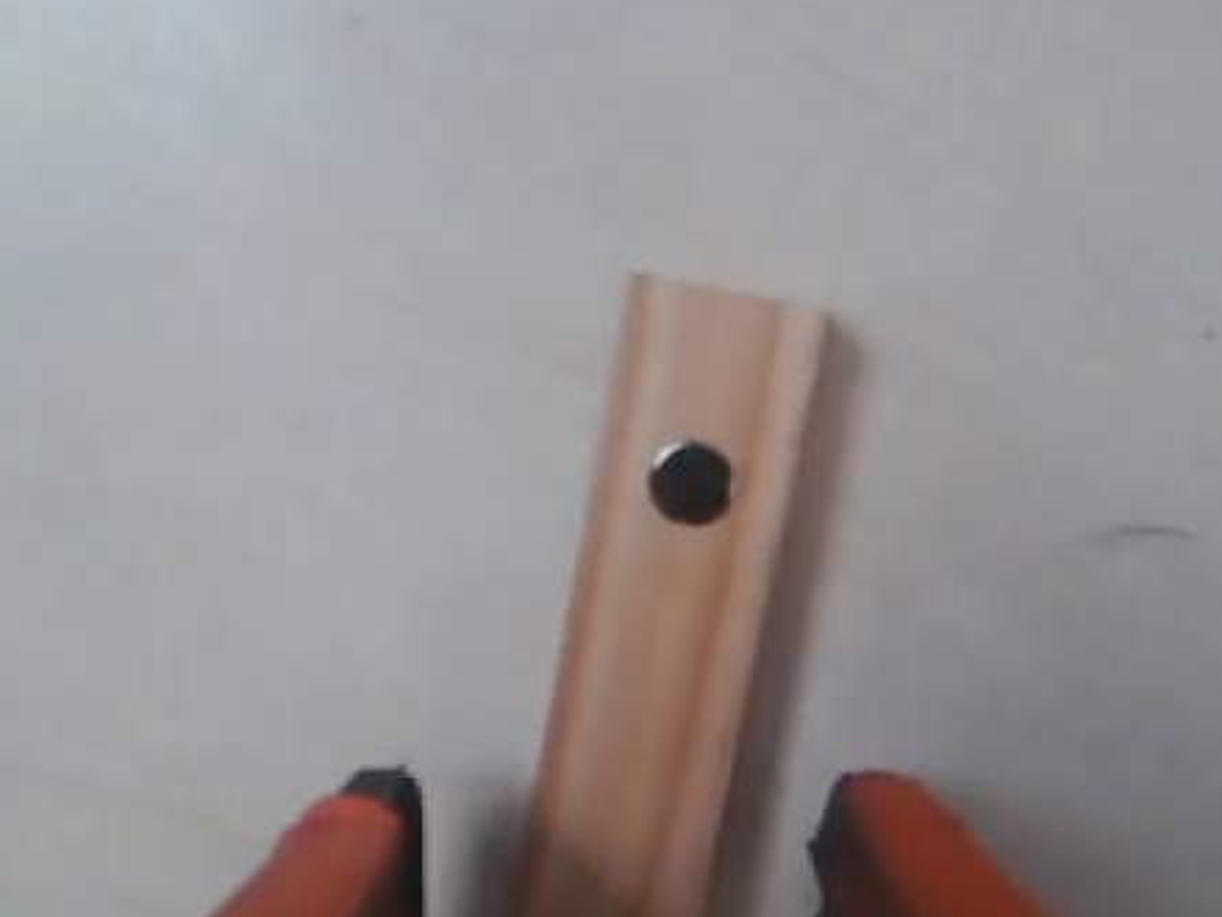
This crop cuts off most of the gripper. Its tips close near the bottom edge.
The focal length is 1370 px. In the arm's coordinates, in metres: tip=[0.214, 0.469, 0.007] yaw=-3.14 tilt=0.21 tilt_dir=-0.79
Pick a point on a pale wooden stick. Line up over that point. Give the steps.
Pale wooden stick: pixel (681, 590)
Going straight down, the gripper lands at: (637, 850)
Offset right in the image ≈ 0.003 m
Offset up in the image ≈ 0.024 m
Image right, in the arm's axes = (cos(yaw), sin(yaw)) = (cos(-3.14), sin(-3.14)) = (-1.000, -0.002)
Image up, in the arm's axes = (-sin(yaw), cos(yaw)) = (0.002, -1.000)
Move = offset right · image right + offset up · image up = 0.003 · (-1.000, -0.002) + 0.024 · (0.002, -1.000) = (-0.003, -0.024) m
Goal = tip + move = (0.214, 0.469) + (-0.003, -0.024) = (0.211, 0.445) m
Length of the move = √((-0.003)² + (-0.024)²) = 0.024 m
Lined up before moving (within 0.02 m)? 0.024 ≥ 0.02, so no
